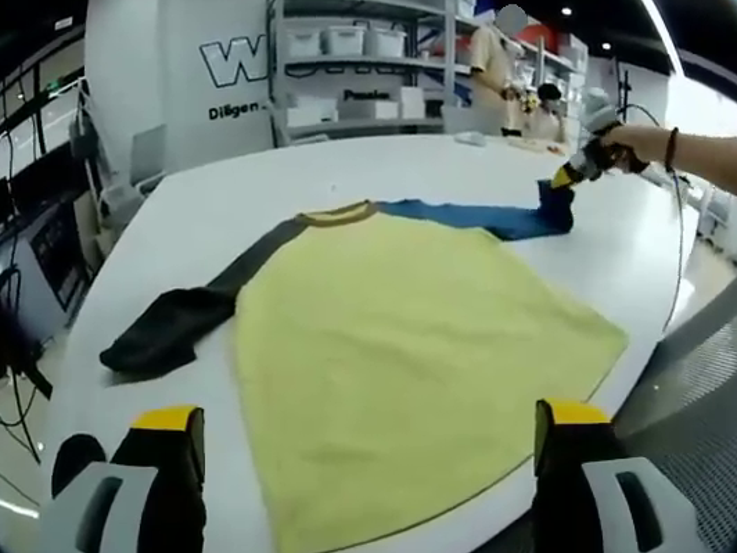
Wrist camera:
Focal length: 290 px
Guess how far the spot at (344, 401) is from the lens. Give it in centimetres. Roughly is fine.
20
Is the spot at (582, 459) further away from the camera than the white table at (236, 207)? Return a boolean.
False
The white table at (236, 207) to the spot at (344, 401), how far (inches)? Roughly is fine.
18
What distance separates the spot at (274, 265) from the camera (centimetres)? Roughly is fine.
35
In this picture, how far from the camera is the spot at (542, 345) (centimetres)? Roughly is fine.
24
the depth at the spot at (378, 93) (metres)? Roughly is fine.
2.57
